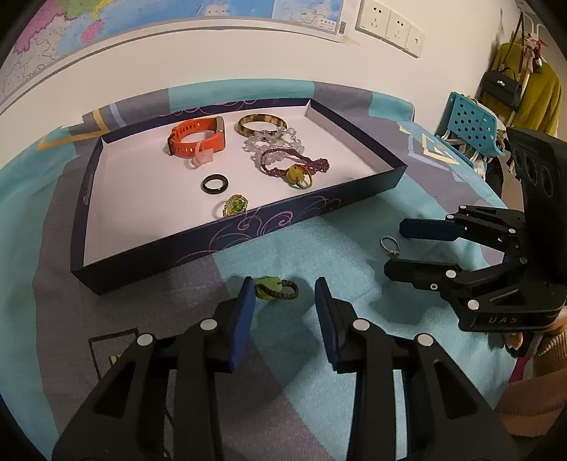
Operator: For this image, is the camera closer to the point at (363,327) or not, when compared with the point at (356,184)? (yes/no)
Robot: yes
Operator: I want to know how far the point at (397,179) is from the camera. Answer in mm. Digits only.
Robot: 207
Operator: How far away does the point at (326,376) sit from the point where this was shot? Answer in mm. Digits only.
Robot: 99
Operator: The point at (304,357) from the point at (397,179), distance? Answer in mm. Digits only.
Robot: 194
